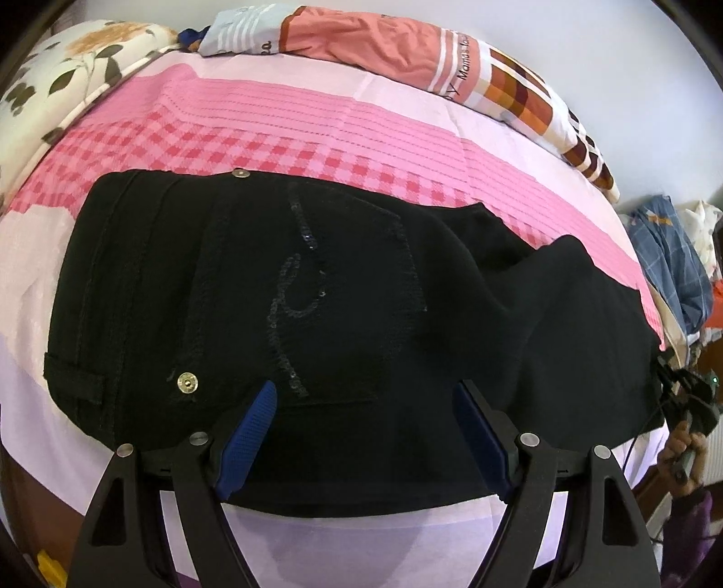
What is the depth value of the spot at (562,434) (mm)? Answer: 169
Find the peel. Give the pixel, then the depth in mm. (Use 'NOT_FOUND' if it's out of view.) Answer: NOT_FOUND
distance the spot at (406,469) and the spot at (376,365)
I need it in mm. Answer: 64
